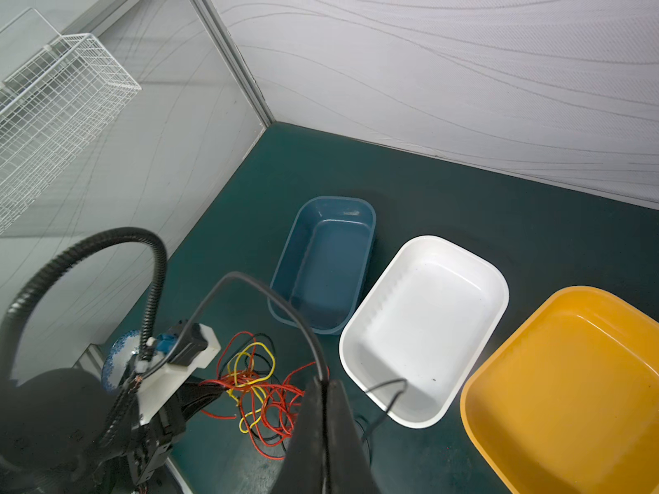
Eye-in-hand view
Operator: Which is closer to where the photo was taken from, the spot at pixel (419, 229) or the spot at pixel (258, 143)?
Robot: the spot at pixel (419, 229)
Operator: Where along the depth axis is the spot at pixel (366, 367), counting from the camera? (in centimetres)
Robot: 44.6 centimetres
Operator: How far away does the spot at pixel (228, 247) sit from the point where this was shot? (in centimetres)
Robot: 67.1 centimetres
Operator: Work out how far the spot at pixel (366, 367) is from the spot at pixel (202, 397). (in centimetres)
Robot: 23.9 centimetres
